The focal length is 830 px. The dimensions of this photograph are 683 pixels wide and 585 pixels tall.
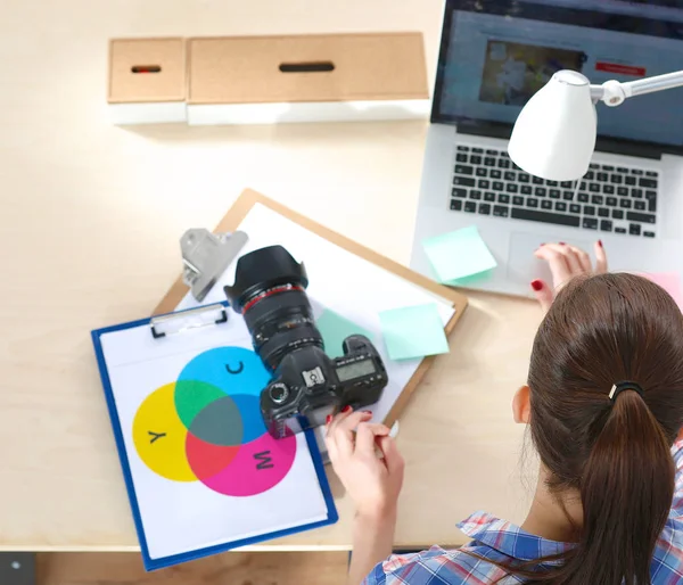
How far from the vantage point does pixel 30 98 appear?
1193 millimetres

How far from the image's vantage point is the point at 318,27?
4.19 ft

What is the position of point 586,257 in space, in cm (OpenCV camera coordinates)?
(32, -5, 109)

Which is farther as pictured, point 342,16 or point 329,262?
point 342,16

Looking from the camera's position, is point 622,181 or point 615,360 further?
point 622,181

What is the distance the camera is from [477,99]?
114 cm

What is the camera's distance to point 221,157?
3.84 ft

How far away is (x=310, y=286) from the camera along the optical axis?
3.52 feet

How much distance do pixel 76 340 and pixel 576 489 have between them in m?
0.62

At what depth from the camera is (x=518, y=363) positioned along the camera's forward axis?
1053mm

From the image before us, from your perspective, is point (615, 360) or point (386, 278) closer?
point (615, 360)

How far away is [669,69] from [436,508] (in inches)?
24.9

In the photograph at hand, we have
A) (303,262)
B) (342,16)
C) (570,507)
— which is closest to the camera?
(570,507)

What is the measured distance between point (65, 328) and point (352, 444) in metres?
0.39

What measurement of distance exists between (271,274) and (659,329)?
439 mm

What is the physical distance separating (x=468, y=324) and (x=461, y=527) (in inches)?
11.5

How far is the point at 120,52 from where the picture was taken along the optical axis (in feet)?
3.84

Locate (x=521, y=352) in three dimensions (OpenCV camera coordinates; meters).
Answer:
(0.23, 0.08, 1.06)

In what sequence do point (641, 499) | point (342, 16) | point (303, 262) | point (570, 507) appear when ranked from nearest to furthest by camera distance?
point (641, 499) < point (570, 507) < point (303, 262) < point (342, 16)

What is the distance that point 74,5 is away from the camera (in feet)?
4.18

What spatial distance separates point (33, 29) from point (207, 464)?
0.73 metres

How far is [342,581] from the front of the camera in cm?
127

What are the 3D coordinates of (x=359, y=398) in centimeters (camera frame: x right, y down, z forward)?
(2, 12, 97)
